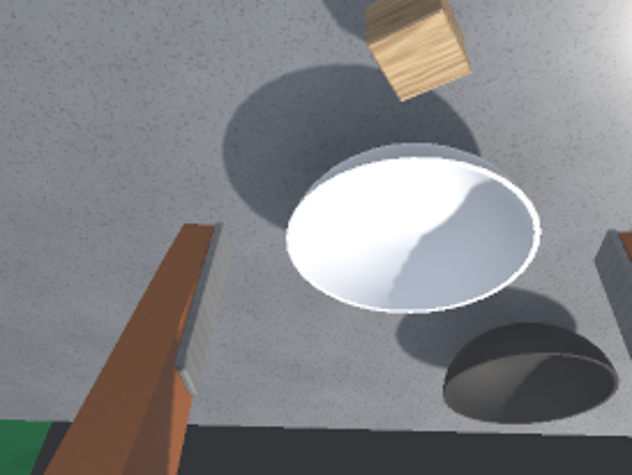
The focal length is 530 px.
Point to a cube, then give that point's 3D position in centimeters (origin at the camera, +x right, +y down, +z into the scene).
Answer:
(416, 38), at (3.9, -7.7, 19.1)

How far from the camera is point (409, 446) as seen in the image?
0.72 metres

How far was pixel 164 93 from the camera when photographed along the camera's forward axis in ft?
0.86

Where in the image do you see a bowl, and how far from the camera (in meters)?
[414,229], 0.325 meters

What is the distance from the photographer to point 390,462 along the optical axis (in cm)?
71.0

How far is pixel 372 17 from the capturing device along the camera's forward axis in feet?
0.67

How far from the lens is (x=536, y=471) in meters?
0.69

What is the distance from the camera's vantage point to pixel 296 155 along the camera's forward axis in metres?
0.29

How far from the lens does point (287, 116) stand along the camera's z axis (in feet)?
0.88
